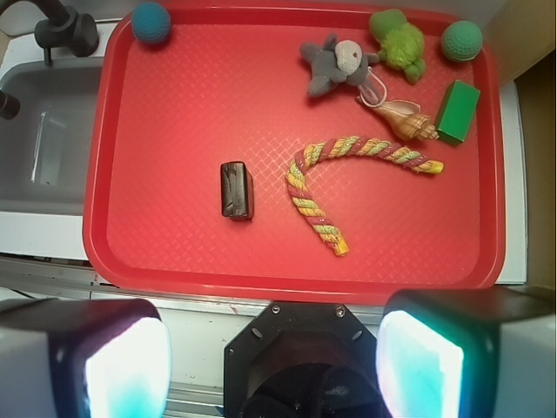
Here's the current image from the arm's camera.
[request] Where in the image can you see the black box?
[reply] x=236, y=189
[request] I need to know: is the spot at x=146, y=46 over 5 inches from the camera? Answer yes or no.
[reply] Yes
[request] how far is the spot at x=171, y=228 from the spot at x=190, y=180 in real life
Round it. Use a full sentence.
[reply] The distance from the spot at x=190, y=180 to the spot at x=171, y=228 is 2 inches.
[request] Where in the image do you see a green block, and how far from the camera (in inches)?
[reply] x=458, y=111, 11 inches
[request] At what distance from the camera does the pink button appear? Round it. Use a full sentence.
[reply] I don't see a pink button.
